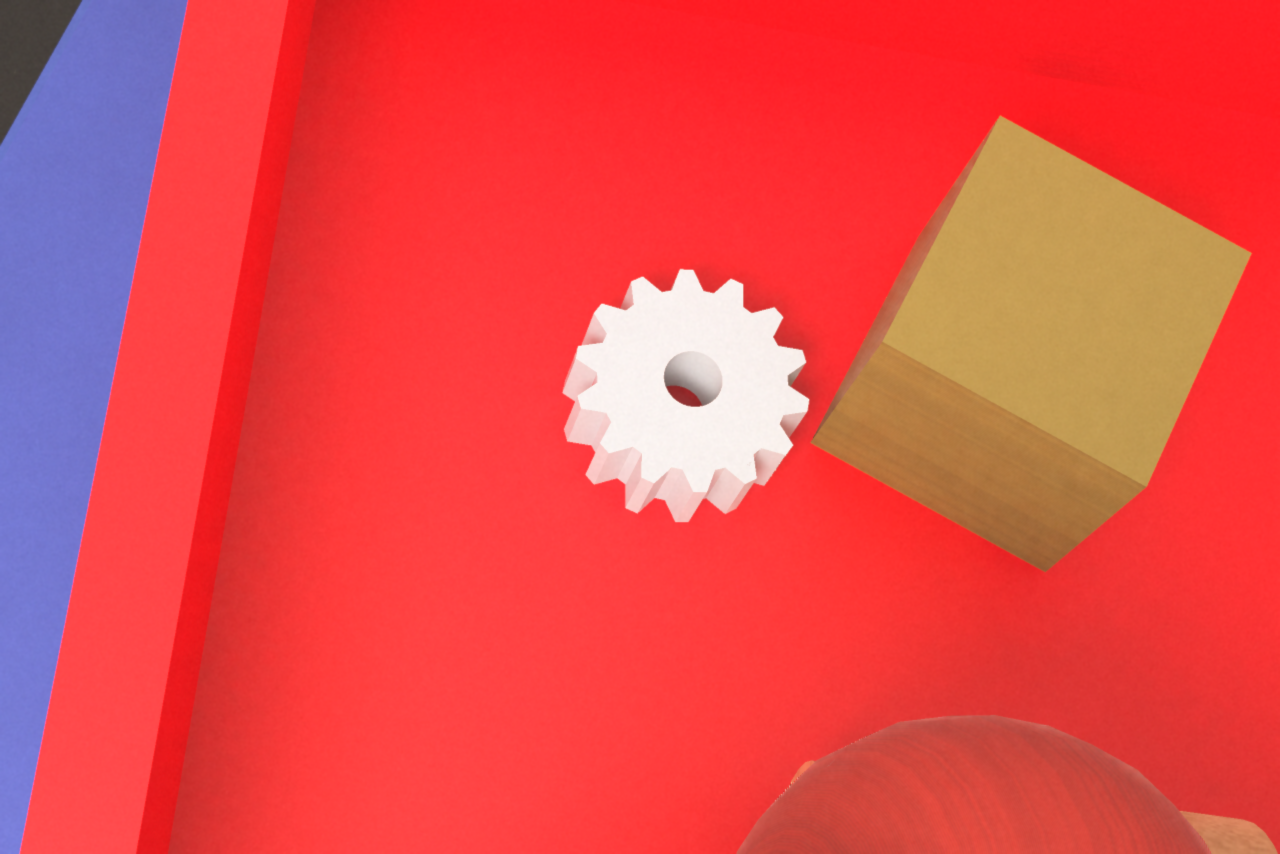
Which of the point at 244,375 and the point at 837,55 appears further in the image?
the point at 837,55

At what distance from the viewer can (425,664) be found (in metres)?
0.350

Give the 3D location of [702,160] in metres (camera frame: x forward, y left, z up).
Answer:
(0.388, -0.011, 0.046)

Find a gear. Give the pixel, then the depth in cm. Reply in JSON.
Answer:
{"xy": [701, 363], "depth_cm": 36.2}

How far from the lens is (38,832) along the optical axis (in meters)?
0.261

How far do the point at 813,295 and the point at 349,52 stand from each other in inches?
3.50

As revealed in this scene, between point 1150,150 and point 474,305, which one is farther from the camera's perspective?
point 1150,150

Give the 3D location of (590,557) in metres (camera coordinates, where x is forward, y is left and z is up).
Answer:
(0.360, 0.008, -0.021)

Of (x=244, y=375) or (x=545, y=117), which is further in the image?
(x=545, y=117)

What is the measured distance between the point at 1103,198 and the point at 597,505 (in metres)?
0.093

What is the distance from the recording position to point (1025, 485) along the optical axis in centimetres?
35.0

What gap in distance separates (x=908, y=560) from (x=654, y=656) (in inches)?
1.81

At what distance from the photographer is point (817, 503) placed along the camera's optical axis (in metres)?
0.370

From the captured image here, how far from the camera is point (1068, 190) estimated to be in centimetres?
34.7

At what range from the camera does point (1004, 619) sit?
1.209ft

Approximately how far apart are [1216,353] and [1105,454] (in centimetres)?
7.0

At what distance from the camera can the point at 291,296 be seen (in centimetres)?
36.7

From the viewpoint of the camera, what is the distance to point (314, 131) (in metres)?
0.378
